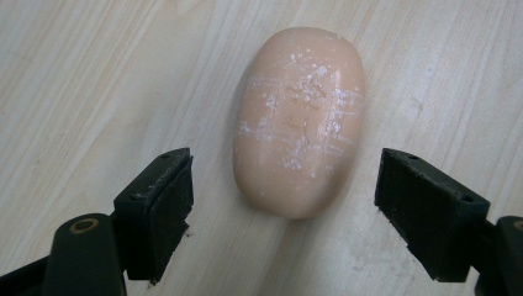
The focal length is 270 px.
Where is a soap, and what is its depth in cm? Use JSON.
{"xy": [296, 132], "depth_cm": 11.5}
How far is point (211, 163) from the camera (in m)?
0.144
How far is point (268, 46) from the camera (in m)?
0.127
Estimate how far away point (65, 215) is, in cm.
14.6
